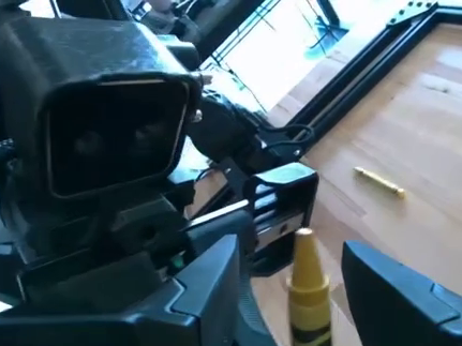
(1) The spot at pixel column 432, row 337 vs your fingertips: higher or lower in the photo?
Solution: Lower
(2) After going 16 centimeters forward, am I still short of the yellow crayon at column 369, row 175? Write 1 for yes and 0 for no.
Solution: 1
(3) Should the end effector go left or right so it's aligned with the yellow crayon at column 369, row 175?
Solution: Right
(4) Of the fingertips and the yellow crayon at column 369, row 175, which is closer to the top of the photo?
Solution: The yellow crayon at column 369, row 175
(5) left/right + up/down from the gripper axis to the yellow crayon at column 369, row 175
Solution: 12.4 centimeters right and 8.5 centimeters down
